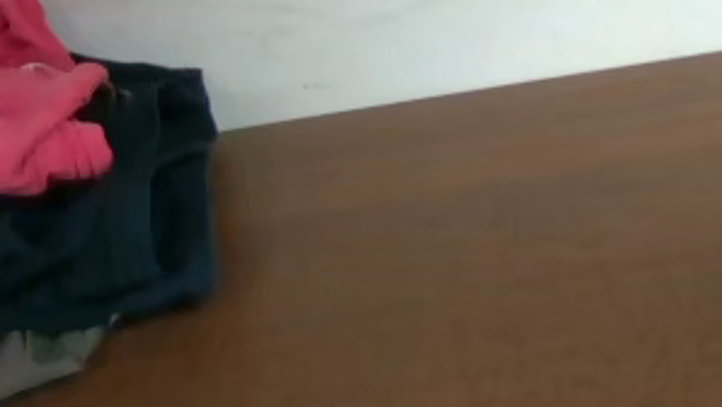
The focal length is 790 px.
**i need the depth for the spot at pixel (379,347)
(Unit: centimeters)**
38.2 cm

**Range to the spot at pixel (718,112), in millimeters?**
519 mm

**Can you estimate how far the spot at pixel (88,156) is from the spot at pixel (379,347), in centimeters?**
18.0 cm

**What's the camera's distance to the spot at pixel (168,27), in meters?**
0.606 m

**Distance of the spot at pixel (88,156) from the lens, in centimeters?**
42.6 cm

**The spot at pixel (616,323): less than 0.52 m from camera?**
yes

